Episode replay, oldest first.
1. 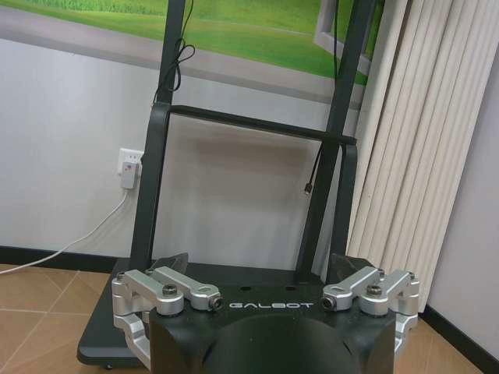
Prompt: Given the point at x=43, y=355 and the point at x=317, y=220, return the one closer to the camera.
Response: The point at x=43, y=355

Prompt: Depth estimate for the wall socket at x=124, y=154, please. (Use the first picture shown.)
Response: 37.6 inches

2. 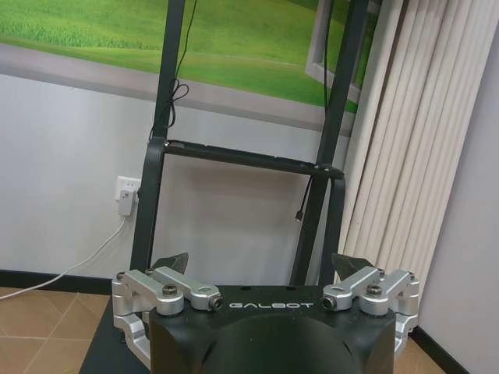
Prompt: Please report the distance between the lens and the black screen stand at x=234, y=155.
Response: 28.3 inches

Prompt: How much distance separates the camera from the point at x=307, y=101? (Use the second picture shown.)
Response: 40.3 inches

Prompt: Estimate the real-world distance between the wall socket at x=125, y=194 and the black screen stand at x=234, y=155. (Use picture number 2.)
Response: 17.6 inches

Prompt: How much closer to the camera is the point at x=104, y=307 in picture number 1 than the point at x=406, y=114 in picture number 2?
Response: 8.5 inches

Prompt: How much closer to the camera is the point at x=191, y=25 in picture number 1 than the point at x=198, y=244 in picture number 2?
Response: 6.9 inches

